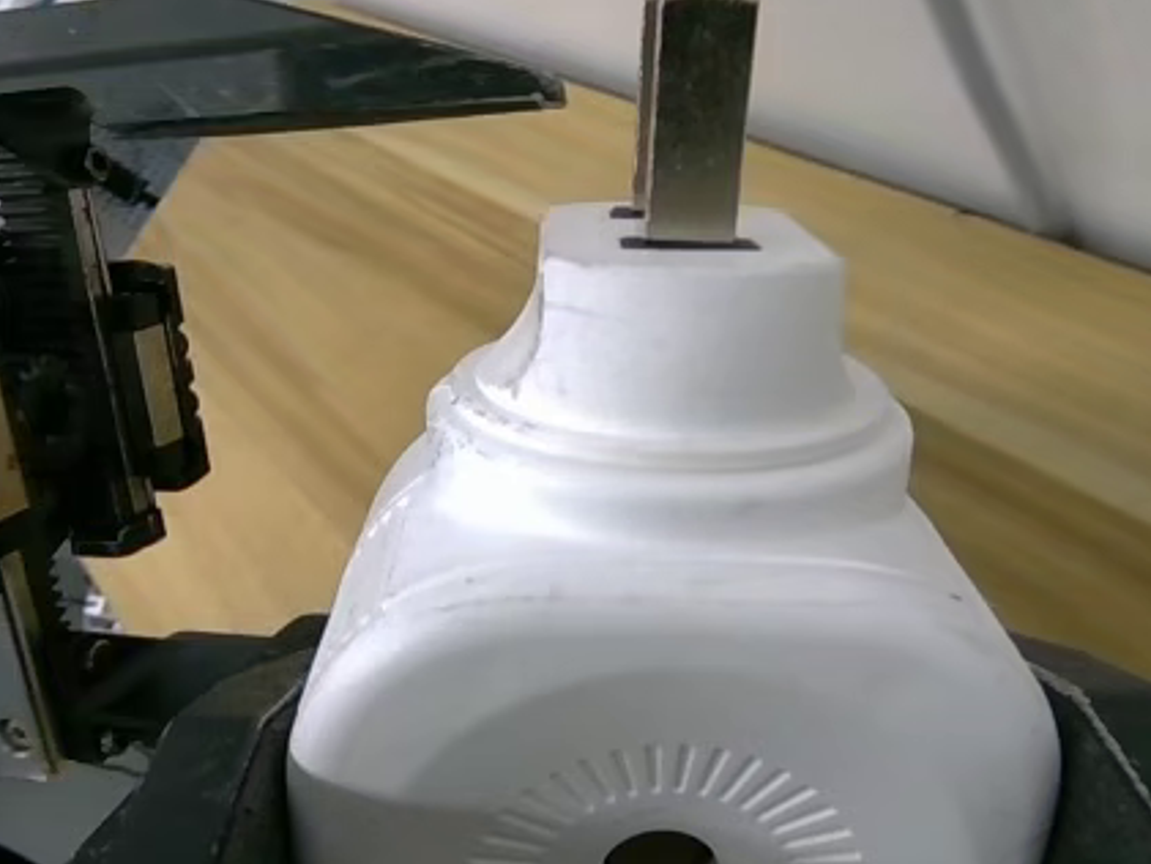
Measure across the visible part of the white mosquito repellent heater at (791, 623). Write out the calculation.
Real span ~ 5.4 cm
Endpoints: (384, 484), (1048, 711)
Apparent span = sqrt((1048 - 384)**2 + (711 - 484)**2) = 702 px
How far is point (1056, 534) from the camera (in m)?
0.256
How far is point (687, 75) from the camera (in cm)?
7.3
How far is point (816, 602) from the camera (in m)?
0.070
